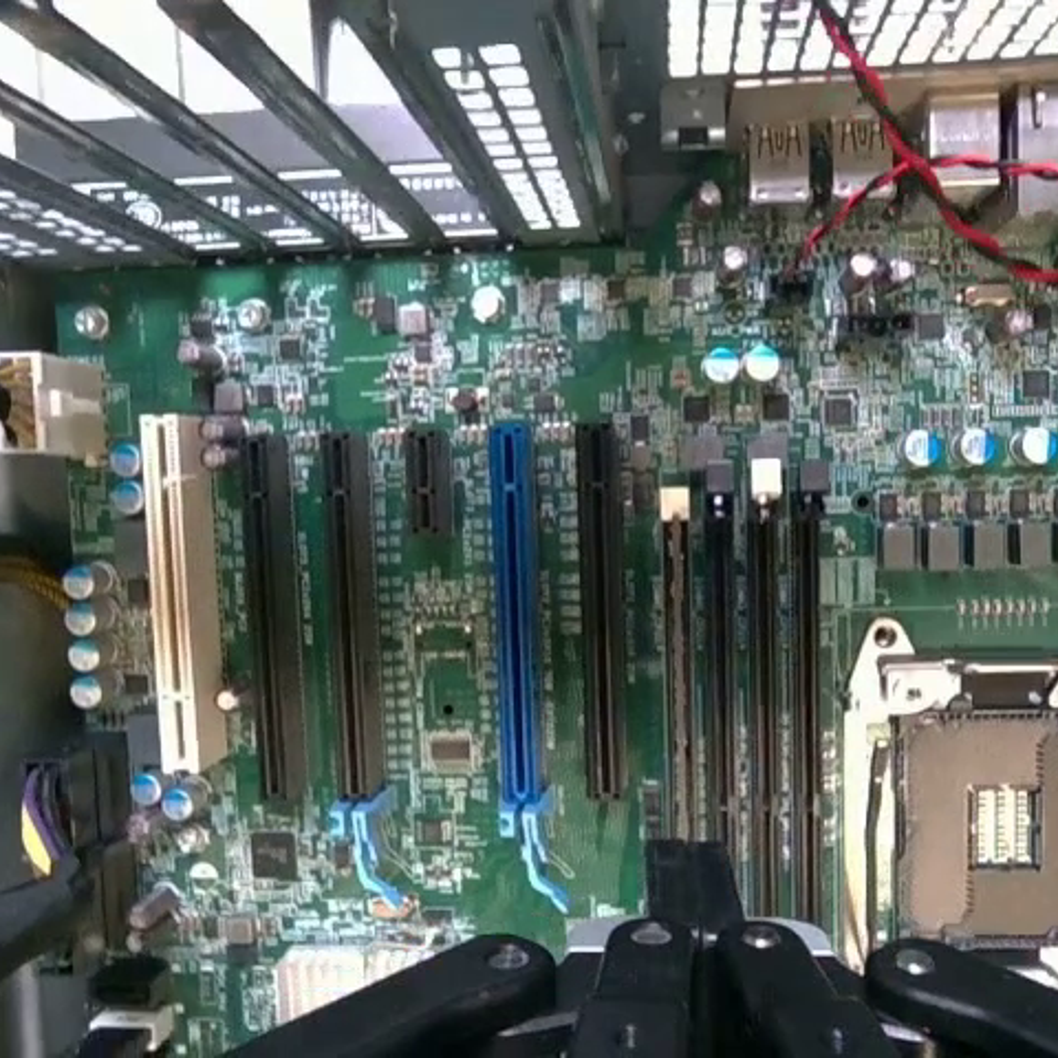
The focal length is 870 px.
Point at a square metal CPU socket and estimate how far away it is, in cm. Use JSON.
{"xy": [1003, 865], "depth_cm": 21.1}
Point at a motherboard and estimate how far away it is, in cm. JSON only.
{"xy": [547, 560], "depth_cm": 21.4}
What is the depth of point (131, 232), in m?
0.190
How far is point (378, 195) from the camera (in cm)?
17.4
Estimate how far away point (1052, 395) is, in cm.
20.4
